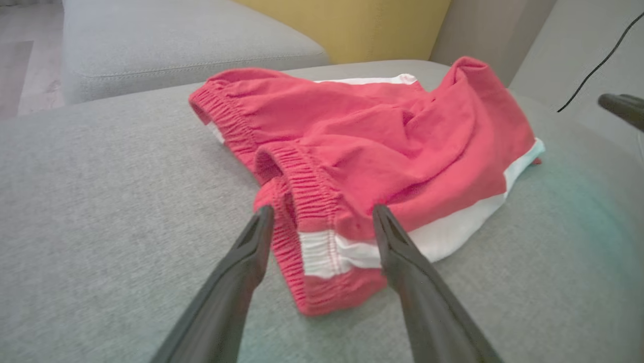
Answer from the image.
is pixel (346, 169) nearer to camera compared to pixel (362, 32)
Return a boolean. true
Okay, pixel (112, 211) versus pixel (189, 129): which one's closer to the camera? pixel (112, 211)
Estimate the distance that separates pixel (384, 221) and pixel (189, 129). around 19.0 cm
